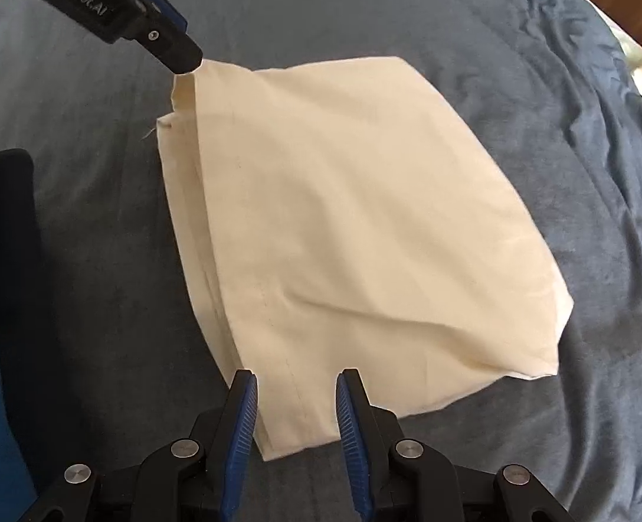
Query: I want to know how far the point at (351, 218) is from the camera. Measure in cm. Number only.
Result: 17.7
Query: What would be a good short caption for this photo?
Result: Folded cream cloth on grey bedding
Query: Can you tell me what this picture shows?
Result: A piece of cream fabric lies folded on wrinkled dark grey bedding, with black gripper fingers with blue pads at the bottom and another black device touching the fabric's top left corner.
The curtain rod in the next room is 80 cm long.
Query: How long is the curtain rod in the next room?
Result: The curtain rod in the next room is 80 cm long.
